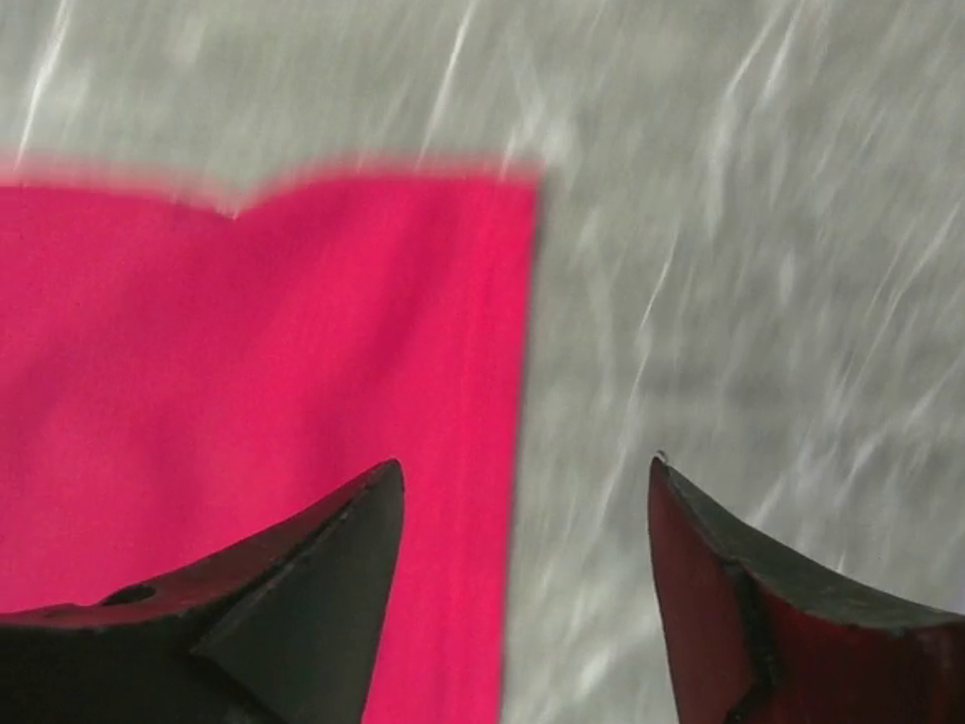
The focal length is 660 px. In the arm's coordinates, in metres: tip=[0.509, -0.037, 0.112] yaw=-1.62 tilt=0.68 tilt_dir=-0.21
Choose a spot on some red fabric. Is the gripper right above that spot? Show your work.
Red fabric: at (208, 366)
Going straight down, the gripper lands at: (502, 394)
Error right in the picture ≈ -0.101 m
Error up in the picture ≈ 0.012 m
Picture right, in the arm's axes = (cos(yaw), sin(yaw)) = (cos(-1.62), sin(-1.62)) = (-0.049, -0.999)
Picture up, in the arm's axes = (-sin(yaw), cos(yaw)) = (0.999, -0.049)
Move = error right × picture right + error up × picture up = -0.101 × (-0.049, -0.999) + 0.012 × (0.999, -0.049) = (0.017, 0.100) m
New position = tip + move = (0.509, -0.037) + (0.017, 0.100) = (0.526, 0.063) m
Length of the move = √(0.017² + 0.100²) = 0.101 m
Lined up (within 0.02 m)? 0.101 ≥ 0.02, so no
